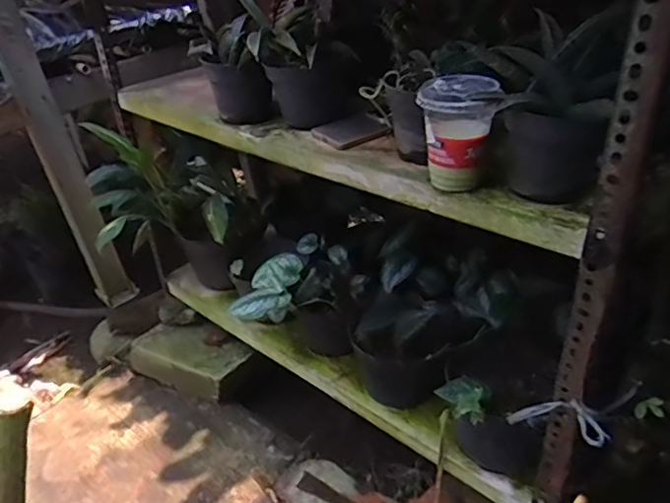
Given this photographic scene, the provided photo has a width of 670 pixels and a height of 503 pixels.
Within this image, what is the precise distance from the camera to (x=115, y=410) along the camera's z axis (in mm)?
1190

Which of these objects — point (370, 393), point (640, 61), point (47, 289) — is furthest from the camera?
point (47, 289)

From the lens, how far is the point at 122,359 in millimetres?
1310

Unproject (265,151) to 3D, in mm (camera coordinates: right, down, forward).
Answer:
(-104, -150, 828)

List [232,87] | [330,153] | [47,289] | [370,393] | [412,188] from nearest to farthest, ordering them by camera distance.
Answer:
[412,188] < [330,153] < [232,87] < [370,393] < [47,289]

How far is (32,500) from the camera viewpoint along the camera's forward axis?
102.6cm

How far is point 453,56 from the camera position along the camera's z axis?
62.8 centimetres

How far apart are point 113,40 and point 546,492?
128.3 cm

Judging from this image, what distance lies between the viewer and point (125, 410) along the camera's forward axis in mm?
1186

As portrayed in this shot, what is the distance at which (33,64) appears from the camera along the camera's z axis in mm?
1158

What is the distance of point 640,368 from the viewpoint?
653 millimetres

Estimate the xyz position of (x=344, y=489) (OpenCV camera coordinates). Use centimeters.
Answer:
(1.7, 43.1, 99.9)

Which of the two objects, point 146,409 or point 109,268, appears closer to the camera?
point 146,409

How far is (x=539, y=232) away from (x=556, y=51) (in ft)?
0.714

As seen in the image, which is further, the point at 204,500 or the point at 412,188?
the point at 204,500

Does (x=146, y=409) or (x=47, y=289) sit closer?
(x=146, y=409)

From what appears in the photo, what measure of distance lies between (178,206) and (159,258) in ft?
0.609

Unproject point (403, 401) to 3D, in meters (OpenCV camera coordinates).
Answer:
(0.117, 0.256, 0.941)

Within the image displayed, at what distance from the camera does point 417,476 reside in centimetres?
109.2

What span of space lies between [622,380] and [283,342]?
0.634 metres

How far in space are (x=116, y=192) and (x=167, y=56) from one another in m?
0.403

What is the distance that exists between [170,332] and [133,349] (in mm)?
89

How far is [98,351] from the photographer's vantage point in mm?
1434
